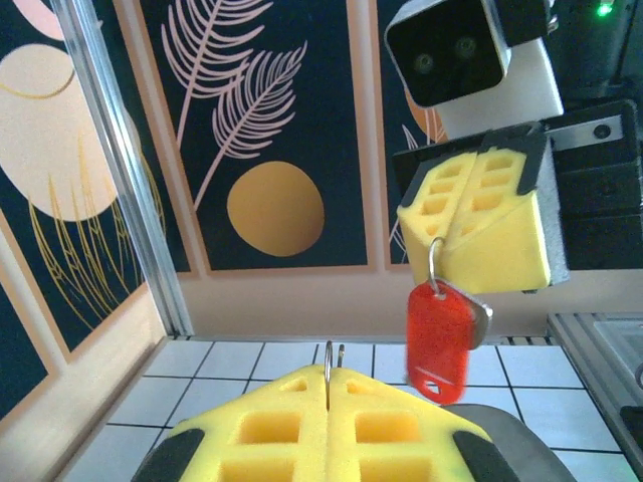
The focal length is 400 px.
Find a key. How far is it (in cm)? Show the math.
Location: (439, 331)
Endpoints: (407, 308), (484, 338)
Size in pixels = sqrt((484 - 407)**2 + (338 - 308)**2) = 83 px
Real size ~ 2.6 cm
Depth = focal length * real size / size in pixels = 400 * 2.6 / 83 = 12.5 cm
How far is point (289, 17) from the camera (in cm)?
57.1
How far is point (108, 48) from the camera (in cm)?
62.6
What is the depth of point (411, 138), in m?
0.62
